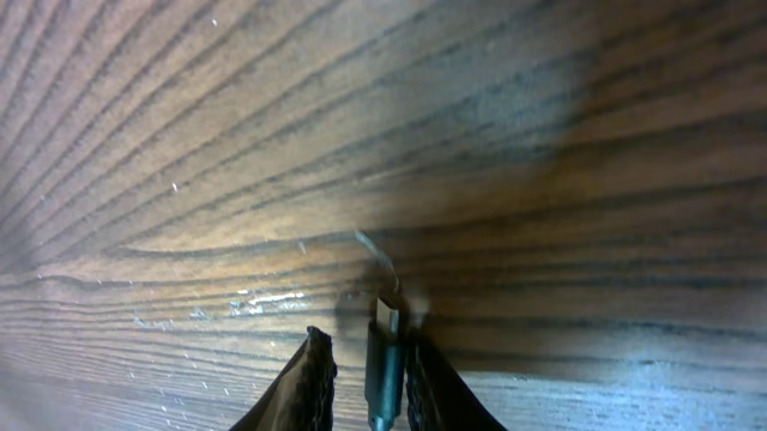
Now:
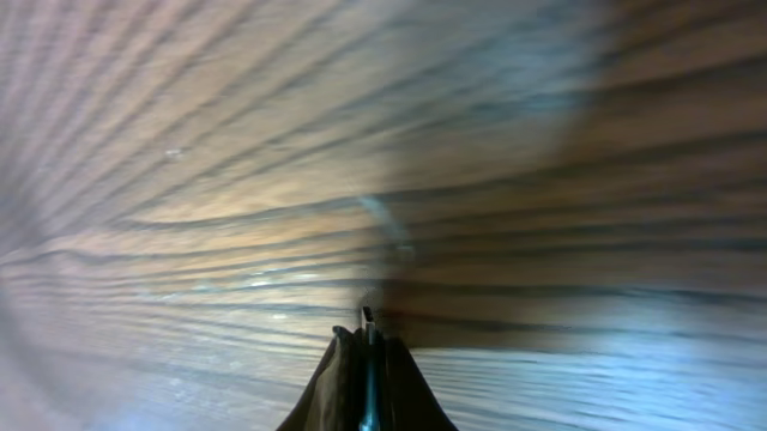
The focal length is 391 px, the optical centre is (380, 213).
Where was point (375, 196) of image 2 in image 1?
[367, 232]
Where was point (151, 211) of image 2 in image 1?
[149, 240]
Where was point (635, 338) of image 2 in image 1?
[607, 365]
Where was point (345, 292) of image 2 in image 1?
[337, 321]
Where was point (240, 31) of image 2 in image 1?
[243, 81]
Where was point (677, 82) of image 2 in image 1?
[631, 141]
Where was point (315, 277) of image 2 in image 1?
[309, 306]
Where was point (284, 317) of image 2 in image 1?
[277, 345]
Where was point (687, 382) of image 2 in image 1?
[654, 407]
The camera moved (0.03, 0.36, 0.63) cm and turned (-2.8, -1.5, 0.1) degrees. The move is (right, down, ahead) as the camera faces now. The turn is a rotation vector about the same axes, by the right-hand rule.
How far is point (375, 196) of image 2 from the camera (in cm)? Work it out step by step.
Match in image 1: (367, 232)
Lens distortion: small
With the camera's turn undone = (367, 232) rotated by (2.8, 1.5, -0.1) degrees = (377, 213)
Parallax in y = 213 - 196 = 17 px
Pixels from centre = 213 - 213 = 0 px
Depth = (focal length * move down - pixels from centre * move ahead) / parallax = (391 * 0.36 - 0 * 0.63) / 17 = (140.76 - 0) / 17 = 140.76 / 17 = 8.3 cm
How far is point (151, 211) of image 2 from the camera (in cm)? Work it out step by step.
Match in image 1: (149, 240)
Lens distortion: small
With the camera's turn undone = (149, 240) rotated by (2.8, 1.5, -0.1) degrees = (163, 221)
Parallax in x = 163 - 151 = 12 px
Pixels from centre = 163 - 380 = -217 px
Depth = (focal length * move right - pixels from centre * move ahead) / parallax = (391 * 0.03 - (-217) * 0.63) / 12 = (11.73 - (-136.71)) / 12 = 148.44 / 12 = 12.4 cm
